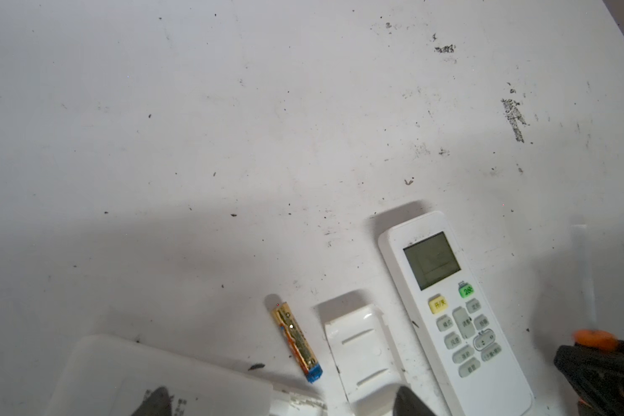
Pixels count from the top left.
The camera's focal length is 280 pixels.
If you want to line up with the white remote control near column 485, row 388, is it a left or a right move?
Right
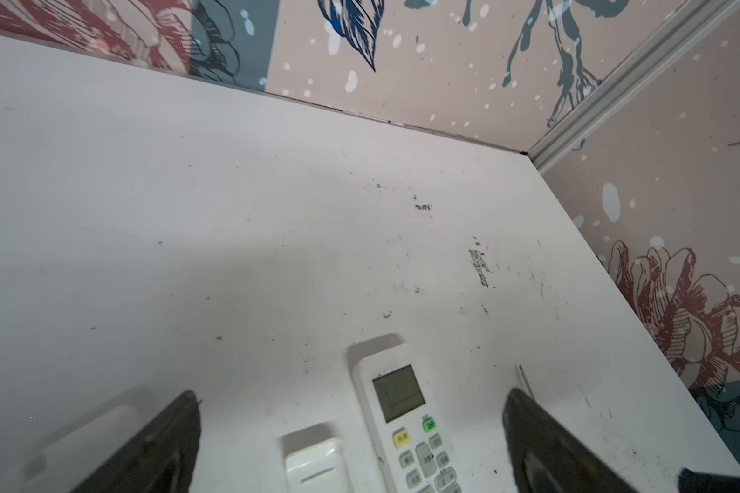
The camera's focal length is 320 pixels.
If you want to line up with the white remote, is it a left or a right move?
Right
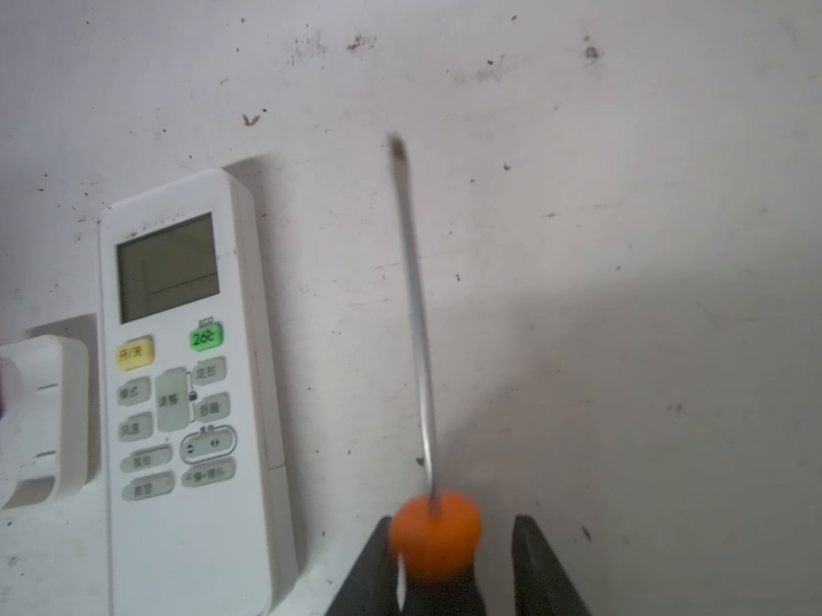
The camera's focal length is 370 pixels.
If you want to line up with the white remote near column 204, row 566, is it a left or a right move?
Left
